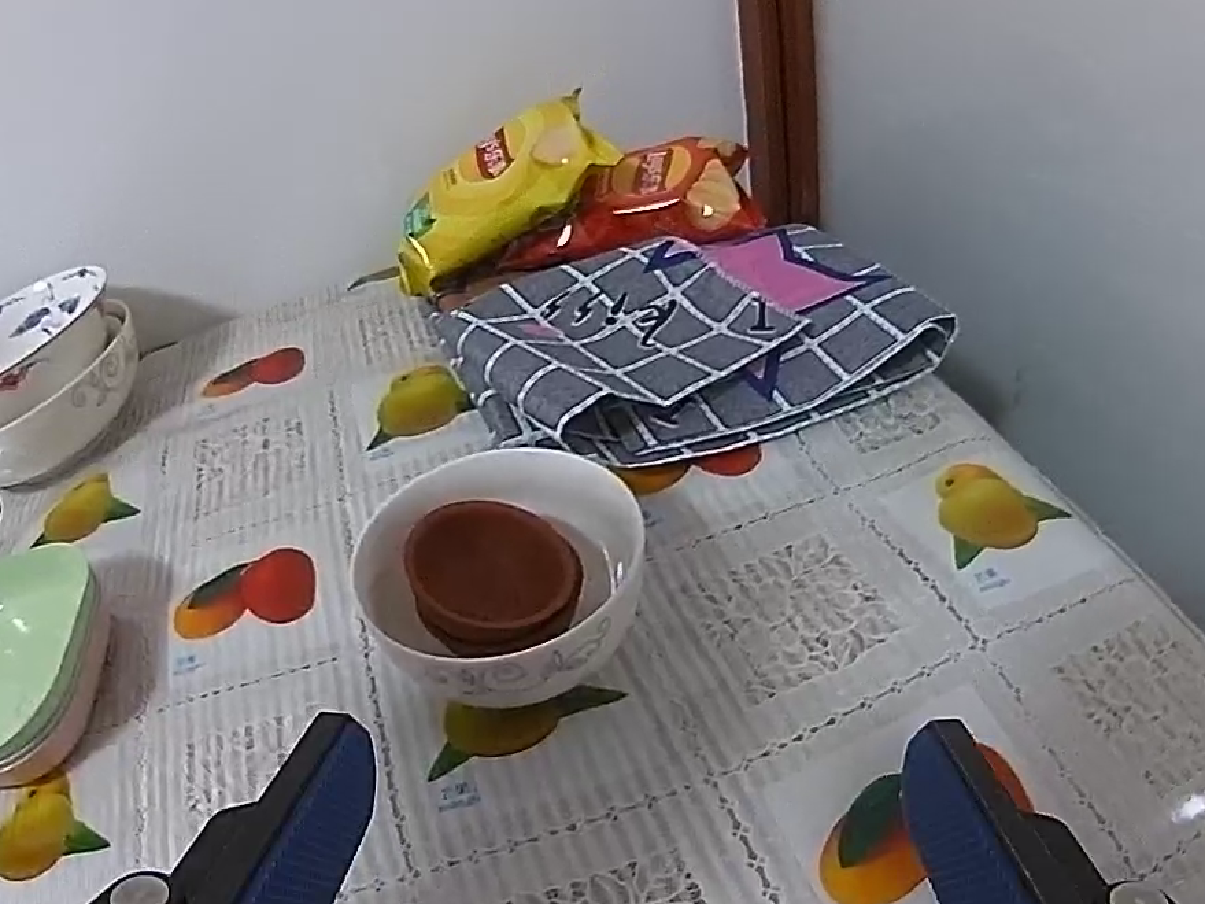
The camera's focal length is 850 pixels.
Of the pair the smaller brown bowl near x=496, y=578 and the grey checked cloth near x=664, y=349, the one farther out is the grey checked cloth.
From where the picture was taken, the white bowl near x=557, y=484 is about 37.6 centimeters away.
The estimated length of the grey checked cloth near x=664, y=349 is 26.8 centimeters.
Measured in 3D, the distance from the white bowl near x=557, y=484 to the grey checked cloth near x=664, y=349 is 14.0 centimeters.
